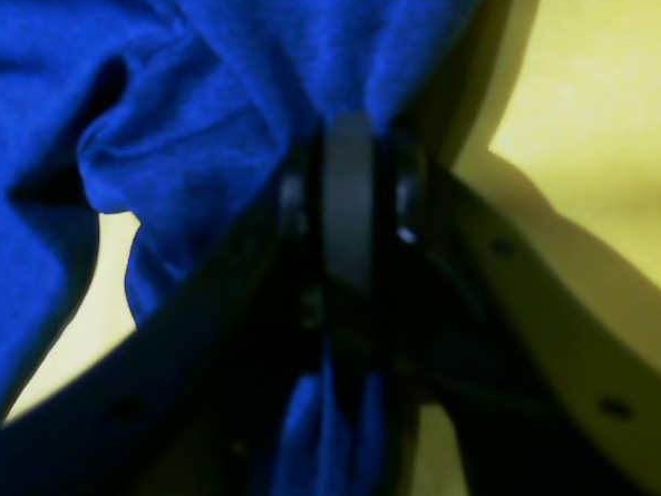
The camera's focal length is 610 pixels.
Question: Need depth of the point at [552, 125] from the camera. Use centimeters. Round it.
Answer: roughly 9 cm

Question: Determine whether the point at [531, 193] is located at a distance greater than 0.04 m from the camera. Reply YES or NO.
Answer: YES

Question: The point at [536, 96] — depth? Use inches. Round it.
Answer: roughly 4 in

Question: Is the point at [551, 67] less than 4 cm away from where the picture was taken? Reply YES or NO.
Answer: NO

